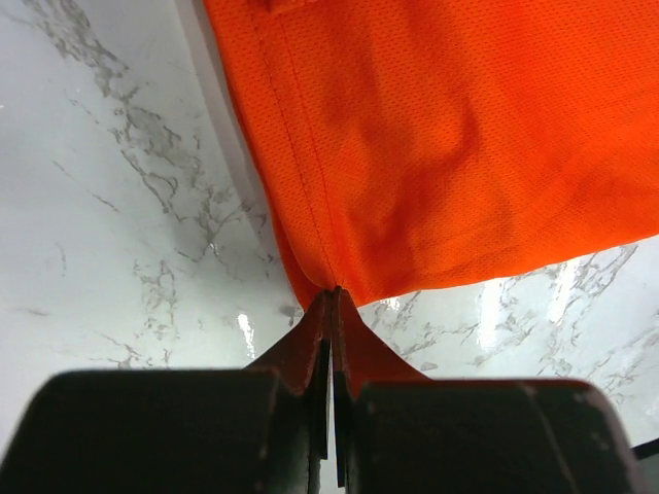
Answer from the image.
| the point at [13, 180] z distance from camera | 112 mm |
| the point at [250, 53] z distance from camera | 105 mm |
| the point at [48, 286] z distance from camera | 132 mm |
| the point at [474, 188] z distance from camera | 135 mm |
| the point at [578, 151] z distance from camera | 149 mm |
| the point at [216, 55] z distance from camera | 108 mm |
